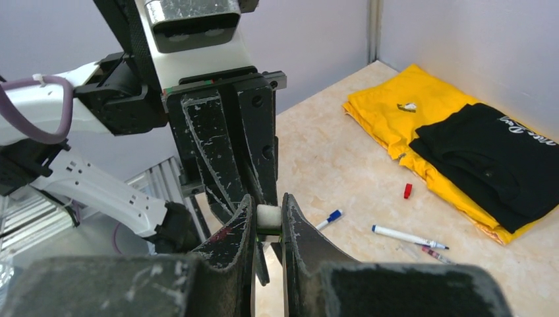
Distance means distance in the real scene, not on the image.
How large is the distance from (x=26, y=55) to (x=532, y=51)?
98.5cm

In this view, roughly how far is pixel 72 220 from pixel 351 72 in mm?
952

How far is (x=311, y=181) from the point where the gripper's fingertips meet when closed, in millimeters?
547

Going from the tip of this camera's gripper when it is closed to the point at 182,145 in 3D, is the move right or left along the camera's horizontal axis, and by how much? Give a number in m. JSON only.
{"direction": "left", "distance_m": 0.060}

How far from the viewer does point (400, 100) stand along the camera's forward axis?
77.6 cm

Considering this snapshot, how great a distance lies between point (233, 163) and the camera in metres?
0.175

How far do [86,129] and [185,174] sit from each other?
158 mm

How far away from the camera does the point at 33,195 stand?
863 millimetres

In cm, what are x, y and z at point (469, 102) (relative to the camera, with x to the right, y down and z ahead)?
(47.5, -14.4, 70.6)

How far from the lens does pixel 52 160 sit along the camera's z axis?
403 mm

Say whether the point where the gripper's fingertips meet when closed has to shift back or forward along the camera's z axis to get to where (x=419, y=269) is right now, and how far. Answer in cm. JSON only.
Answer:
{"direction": "back", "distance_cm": 11.5}

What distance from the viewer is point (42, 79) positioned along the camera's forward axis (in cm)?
28.6

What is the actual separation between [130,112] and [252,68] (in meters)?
0.146

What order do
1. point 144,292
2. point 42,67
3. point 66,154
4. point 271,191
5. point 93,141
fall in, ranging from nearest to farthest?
point 144,292 → point 271,191 → point 66,154 → point 42,67 → point 93,141

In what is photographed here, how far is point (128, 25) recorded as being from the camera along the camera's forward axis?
20.7cm

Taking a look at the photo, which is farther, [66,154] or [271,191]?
[66,154]

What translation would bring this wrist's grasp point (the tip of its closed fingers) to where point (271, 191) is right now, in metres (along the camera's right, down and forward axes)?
(-0.001, -0.001, 0.035)

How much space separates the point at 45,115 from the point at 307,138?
58.2 centimetres

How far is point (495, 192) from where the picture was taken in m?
0.538

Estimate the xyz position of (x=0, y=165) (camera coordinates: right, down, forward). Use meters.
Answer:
(-0.357, 0.006, 0.361)

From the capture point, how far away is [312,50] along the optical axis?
84.9cm

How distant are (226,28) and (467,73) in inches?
29.83

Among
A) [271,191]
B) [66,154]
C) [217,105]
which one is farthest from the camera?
[66,154]

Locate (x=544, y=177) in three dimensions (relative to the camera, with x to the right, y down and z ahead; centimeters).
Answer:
(49.9, 3.2, 53.2)

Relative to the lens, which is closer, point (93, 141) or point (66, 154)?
point (66, 154)

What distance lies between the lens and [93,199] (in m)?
0.449

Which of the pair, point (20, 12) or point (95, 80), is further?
point (20, 12)
